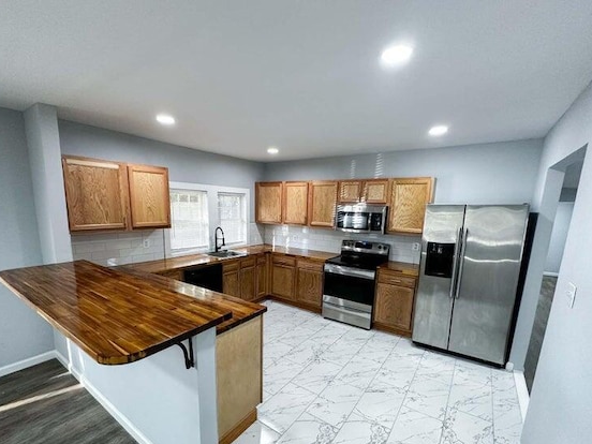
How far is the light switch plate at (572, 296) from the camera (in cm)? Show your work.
Opposite edges: (573, 283), (569, 307)
Real span ≈ 13.4 cm
Span in pixels = √((573 − 569)² + (307 − 283)²) = 24 px
Focal length ≈ 280 px
Depth = focal length × real span / span in pixels = 280 × 13.4 / 24 = 156.3 cm
